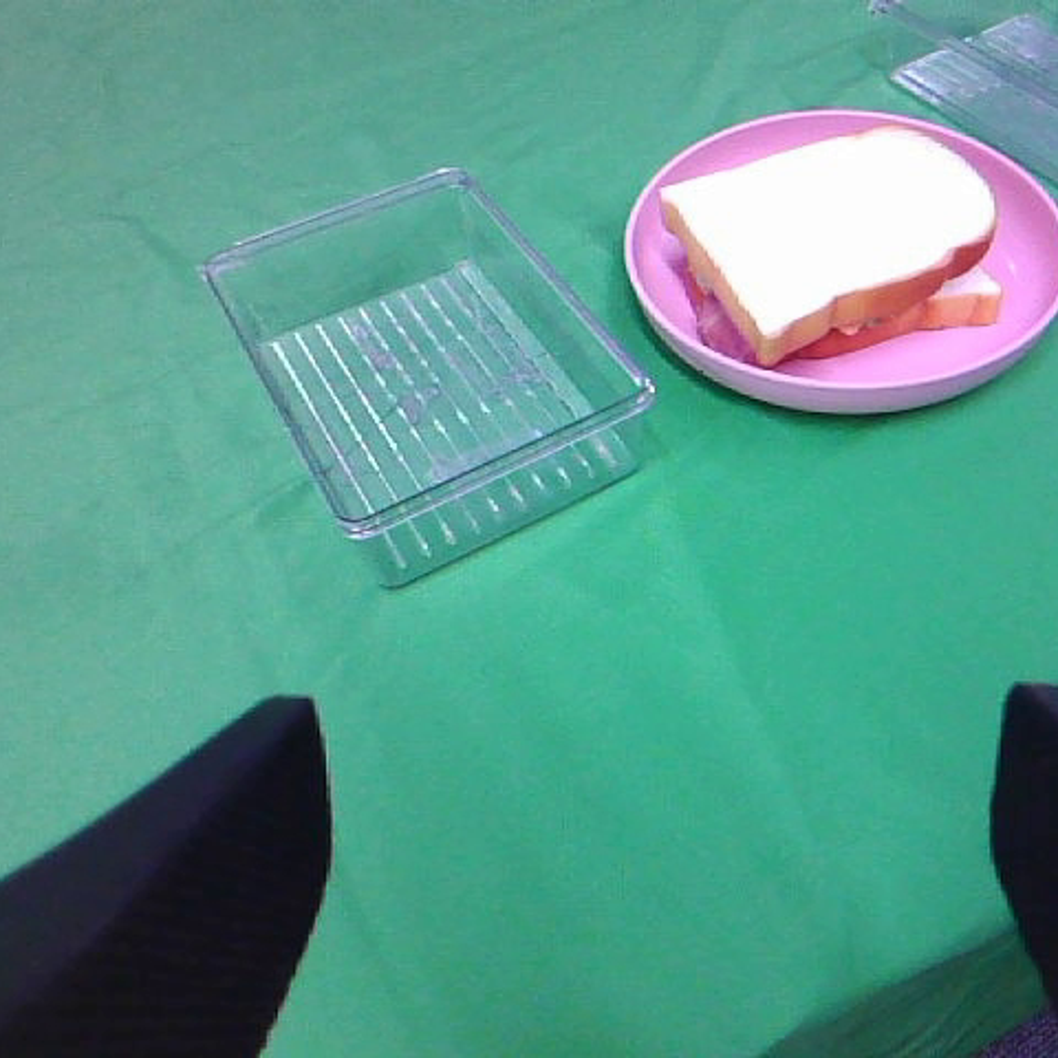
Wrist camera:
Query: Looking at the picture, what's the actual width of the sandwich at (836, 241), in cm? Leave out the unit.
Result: 14.3
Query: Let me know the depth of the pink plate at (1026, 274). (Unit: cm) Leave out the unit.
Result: 52.5
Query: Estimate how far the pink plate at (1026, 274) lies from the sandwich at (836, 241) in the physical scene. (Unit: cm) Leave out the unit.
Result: 10.2
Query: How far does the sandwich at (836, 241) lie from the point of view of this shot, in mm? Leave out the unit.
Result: 491
